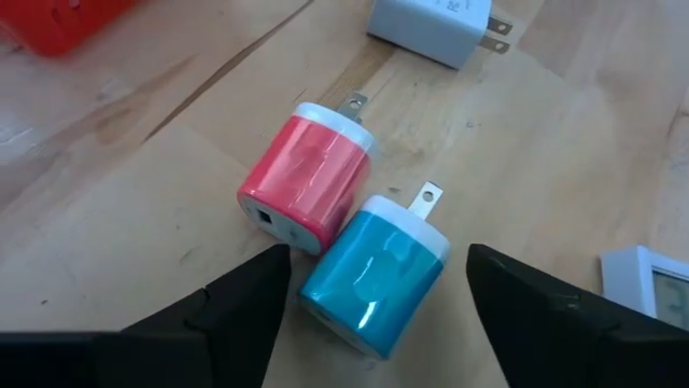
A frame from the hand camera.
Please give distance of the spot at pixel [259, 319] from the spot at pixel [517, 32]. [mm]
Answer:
181 mm.
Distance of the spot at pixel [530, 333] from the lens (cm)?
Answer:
7.7 cm.
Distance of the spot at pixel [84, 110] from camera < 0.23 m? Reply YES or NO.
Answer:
YES.
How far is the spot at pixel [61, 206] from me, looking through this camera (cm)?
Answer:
10.2 cm.
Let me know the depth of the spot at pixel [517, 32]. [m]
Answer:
0.175 m.
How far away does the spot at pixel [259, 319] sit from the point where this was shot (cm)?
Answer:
8.4 cm.
